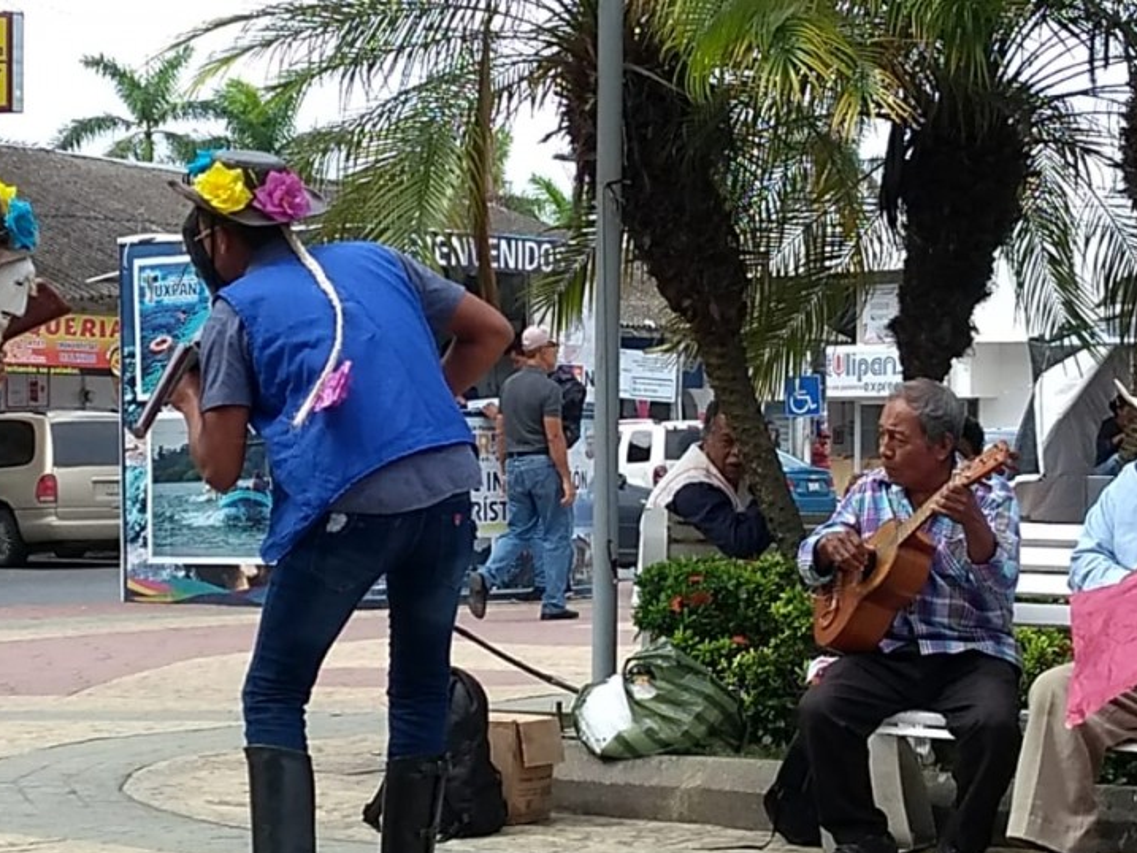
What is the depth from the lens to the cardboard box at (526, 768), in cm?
737.1
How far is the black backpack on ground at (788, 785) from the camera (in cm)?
689.5
